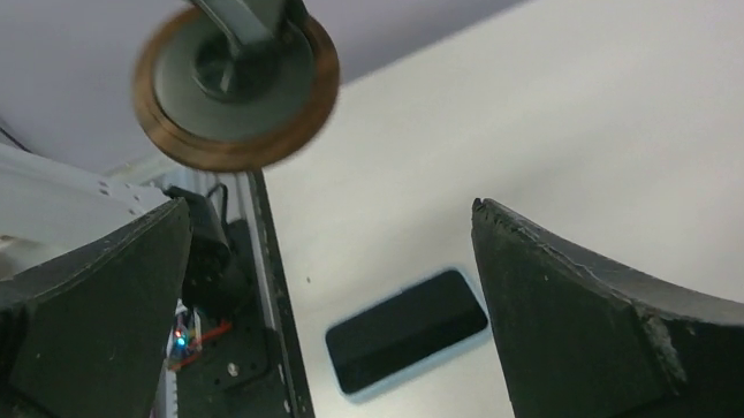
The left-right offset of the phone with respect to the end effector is five centimetres to the right.
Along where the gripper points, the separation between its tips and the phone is seven centimetres.
